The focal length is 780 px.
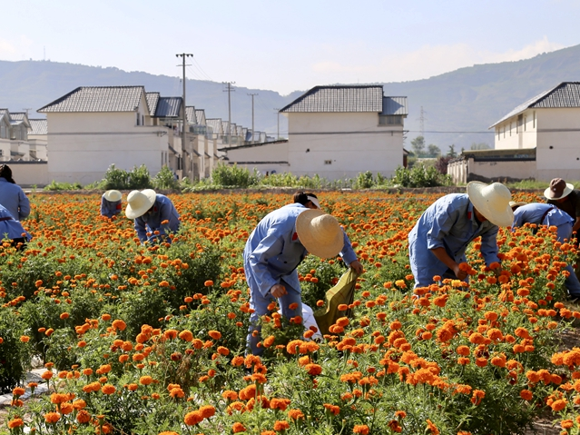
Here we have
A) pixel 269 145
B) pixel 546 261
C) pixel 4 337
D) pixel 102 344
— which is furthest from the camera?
pixel 269 145

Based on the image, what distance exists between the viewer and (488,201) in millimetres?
6573

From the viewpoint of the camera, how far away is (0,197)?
10.1 metres

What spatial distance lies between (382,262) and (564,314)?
3.35 m

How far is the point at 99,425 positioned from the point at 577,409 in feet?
7.53

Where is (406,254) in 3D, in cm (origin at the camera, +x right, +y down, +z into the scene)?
(124, 40, 841)

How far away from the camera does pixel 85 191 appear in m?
36.0

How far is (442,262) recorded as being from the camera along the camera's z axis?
7.02 metres

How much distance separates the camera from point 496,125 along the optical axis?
216 feet

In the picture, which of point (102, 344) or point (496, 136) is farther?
point (496, 136)

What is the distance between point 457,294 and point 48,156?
2094 inches

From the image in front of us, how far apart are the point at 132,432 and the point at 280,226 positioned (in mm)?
2395

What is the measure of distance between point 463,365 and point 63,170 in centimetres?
5427

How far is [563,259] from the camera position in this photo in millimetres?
7971

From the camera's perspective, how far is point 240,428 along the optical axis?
2979 millimetres

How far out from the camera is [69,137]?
181 ft

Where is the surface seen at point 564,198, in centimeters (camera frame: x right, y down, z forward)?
(337, -24, 973)

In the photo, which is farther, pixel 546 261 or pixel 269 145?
pixel 269 145

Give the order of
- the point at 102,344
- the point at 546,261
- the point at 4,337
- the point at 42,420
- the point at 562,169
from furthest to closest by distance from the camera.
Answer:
the point at 562,169, the point at 546,261, the point at 4,337, the point at 102,344, the point at 42,420

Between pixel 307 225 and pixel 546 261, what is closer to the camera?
pixel 307 225

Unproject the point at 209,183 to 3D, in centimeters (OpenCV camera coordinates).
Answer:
(-404, -168, 3852)

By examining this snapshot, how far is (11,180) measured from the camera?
35.6 ft

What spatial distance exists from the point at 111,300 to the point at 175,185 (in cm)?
3002
